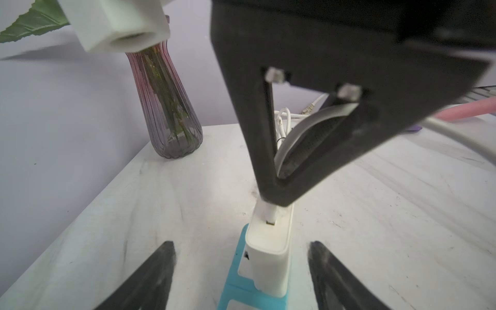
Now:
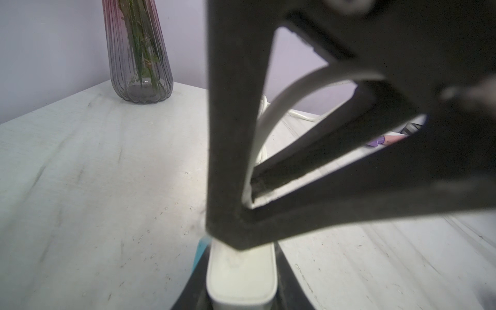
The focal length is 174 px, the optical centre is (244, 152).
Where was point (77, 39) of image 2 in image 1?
[118, 119]
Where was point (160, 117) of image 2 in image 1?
[201, 164]
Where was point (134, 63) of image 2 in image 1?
[169, 125]
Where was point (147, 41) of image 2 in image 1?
[176, 103]
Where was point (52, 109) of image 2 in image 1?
[113, 185]
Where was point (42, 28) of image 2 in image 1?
[95, 122]
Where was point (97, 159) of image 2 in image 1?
[164, 222]
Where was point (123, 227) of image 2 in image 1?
[210, 283]
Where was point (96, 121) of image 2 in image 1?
[151, 186]
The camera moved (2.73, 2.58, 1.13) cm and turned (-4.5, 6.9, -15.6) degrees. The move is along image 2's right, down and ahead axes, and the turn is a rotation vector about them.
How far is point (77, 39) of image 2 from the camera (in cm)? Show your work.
Same point in image 1: (118, 119)
Lens distortion: small, but non-square pixels can throw off triangulation
Depth: about 31.1 cm
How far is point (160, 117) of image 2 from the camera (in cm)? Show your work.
Same point in image 1: (201, 164)
Lens distortion: small
Corrected for the turn = (201, 164) rotated by (4.5, -6.9, 15.6) degrees = (178, 135)
Parallax in x = 178 - 160 = 18 px
Pixels from centre = 178 - 244 = -66 px
Depth = (focal length * move right - pixels from centre * move ahead) / parallax = (174 * 2.73 - (-66) * 1.13) / 18 = (475.02 - (-74.58)) / 18 = 549.6 / 18 = 30.5 cm
